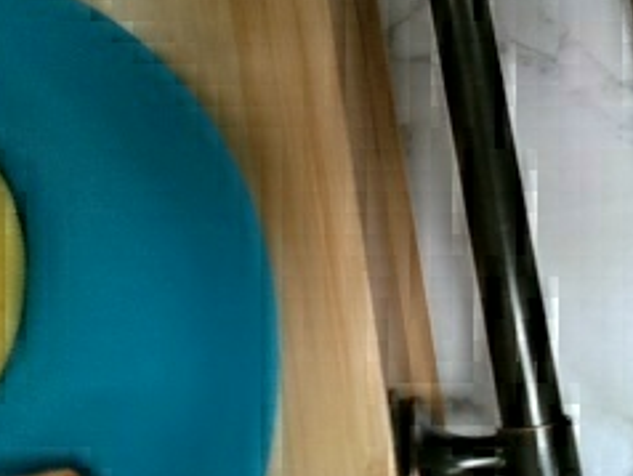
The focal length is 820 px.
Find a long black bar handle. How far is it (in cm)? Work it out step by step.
Pixel: (541, 456)
Opposite edges: (460, 173), (518, 164)
Size in the image = √((518 - 460)² + (173 - 164)²) = 59 px
Actual size ≈ 2.0 cm
Depth = focal length × actual size / size in the image = 820 × 2.0 / 59 = 27.8 cm
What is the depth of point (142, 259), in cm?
24.6
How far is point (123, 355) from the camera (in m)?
0.24
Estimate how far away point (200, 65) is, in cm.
25.6
